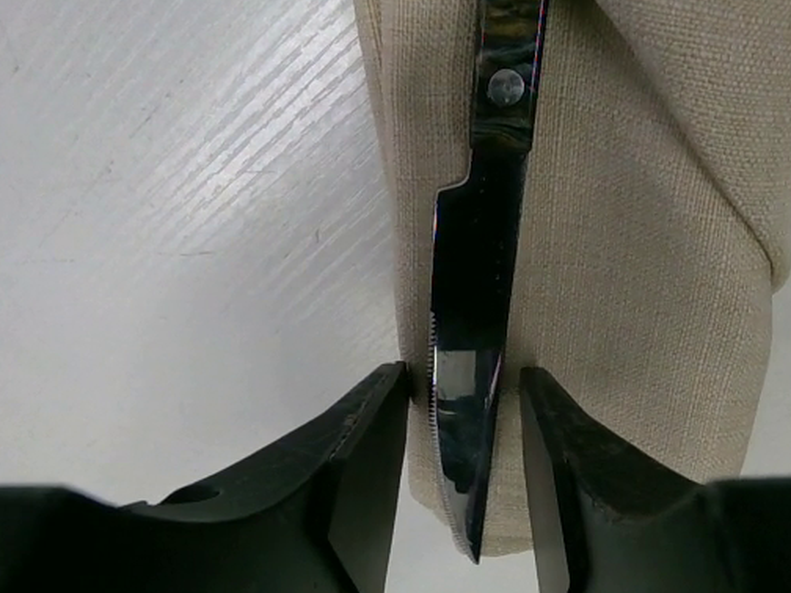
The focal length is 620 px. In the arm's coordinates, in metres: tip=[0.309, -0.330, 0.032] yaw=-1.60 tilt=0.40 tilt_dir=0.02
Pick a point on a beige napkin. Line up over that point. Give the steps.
Beige napkin: at (692, 29)
Going straight down, the gripper lands at: (462, 375)
Offset right in the image ≈ 0.040 m
Offset up in the image ≈ 0.077 m
Image right, in the arm's axes = (cos(yaw), sin(yaw)) = (cos(-1.60), sin(-1.60)) = (-0.029, -1.000)
Image up, in the arm's axes = (-sin(yaw), cos(yaw)) = (1.000, -0.029)
Move = offset right × image right + offset up × image up = 0.040 × (-0.029, -1.000) + 0.077 × (1.000, -0.029) = (0.076, -0.042) m
New position = tip + move = (0.309, -0.330) + (0.076, -0.042) = (0.385, -0.372) m
Length of the move = √(0.076² + (-0.042)²) = 0.087 m
Lined up before the move (within 0.02 m)? 0.087 ≥ 0.02, so no
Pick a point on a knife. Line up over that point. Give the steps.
Knife: at (476, 217)
Going straight down, the gripper lands at: (462, 375)
Offset right in the image ≈ 0.005 m
Offset up in the image ≈ 0.045 m
Image right, in the arm's axes = (cos(yaw), sin(yaw)) = (cos(-1.60), sin(-1.60)) = (-0.029, -1.000)
Image up, in the arm's axes = (-sin(yaw), cos(yaw)) = (1.000, -0.029)
Move = offset right × image right + offset up × image up = 0.005 × (-0.029, -1.000) + 0.045 × (1.000, -0.029) = (0.045, -0.006) m
New position = tip + move = (0.309, -0.330) + (0.045, -0.006) = (0.354, -0.336) m
Length of the move = √(0.045² + (-0.006)²) = 0.045 m
Lined up before the move (within 0.02 m)? 0.045 ≥ 0.02, so no
